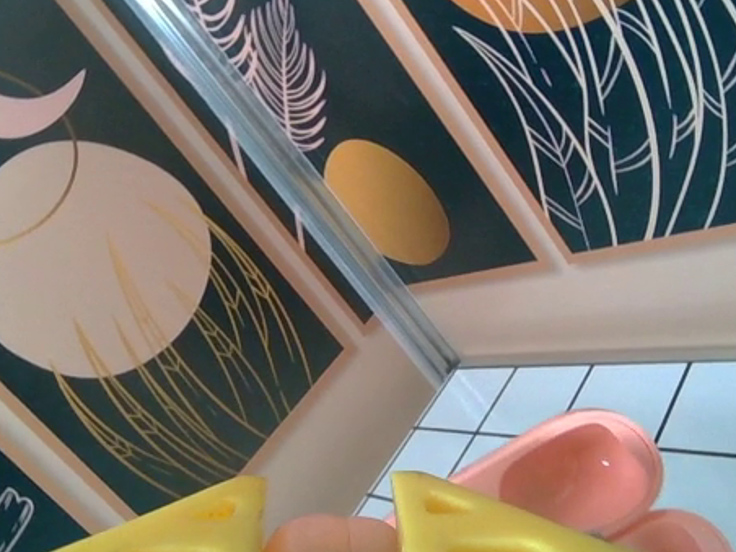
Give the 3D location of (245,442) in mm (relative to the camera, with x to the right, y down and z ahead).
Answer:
(-141, 190, 729)

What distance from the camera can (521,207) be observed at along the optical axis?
0.639 metres

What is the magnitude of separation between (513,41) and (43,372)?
53.2 cm

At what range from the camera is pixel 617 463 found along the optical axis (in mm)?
119

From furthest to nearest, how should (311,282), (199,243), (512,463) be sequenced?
(311,282), (199,243), (512,463)

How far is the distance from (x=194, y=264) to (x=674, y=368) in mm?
500

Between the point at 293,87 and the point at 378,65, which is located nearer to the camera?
the point at 378,65

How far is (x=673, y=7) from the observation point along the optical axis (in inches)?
17.31

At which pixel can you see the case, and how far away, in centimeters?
[603,481], 12.1 centimeters

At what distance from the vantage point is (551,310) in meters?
0.716

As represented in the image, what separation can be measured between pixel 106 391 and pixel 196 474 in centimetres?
13.5

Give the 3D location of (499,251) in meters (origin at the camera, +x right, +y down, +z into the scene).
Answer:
(0.139, -0.026, 0.703)

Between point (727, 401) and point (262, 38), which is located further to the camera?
point (262, 38)

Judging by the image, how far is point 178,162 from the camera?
72.9 centimetres

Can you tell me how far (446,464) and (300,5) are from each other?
49.3 cm

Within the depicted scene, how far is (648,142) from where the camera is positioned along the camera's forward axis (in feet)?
1.695

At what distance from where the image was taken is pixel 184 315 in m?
0.710

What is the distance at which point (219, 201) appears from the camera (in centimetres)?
75.1
